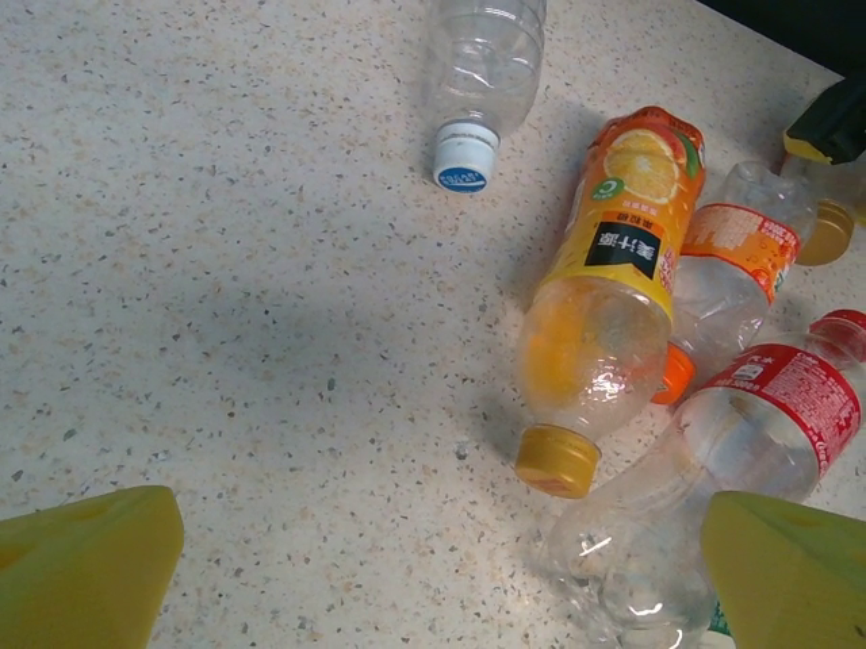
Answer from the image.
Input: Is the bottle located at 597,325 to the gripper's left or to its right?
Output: Right
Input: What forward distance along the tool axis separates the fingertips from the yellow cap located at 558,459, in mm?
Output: 86 mm
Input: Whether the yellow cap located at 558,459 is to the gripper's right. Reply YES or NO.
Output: YES
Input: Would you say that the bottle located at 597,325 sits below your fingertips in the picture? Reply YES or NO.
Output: NO
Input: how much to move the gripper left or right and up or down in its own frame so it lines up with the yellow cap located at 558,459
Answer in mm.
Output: Right: 44 mm, then down: 62 mm
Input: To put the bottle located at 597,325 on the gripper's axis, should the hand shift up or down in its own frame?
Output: Down
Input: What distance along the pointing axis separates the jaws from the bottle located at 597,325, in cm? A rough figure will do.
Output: 12 cm
